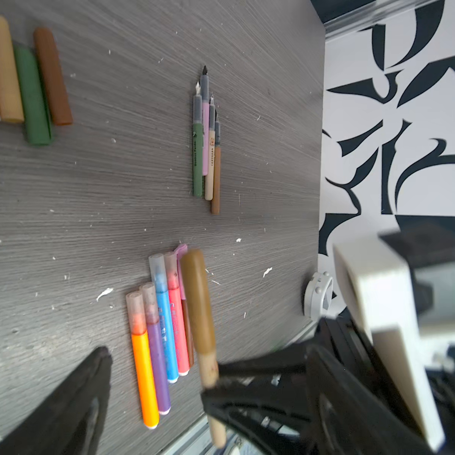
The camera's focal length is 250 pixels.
Operator: Does the direction the gripper faces take it within 2in of the brown pen at (203,319)?
Robot: yes
Operator: How far must I push the gripper forward so the fingertips line up with the brown pen at (203,319) in inches? Leave out the unit.
Robot: 1.4
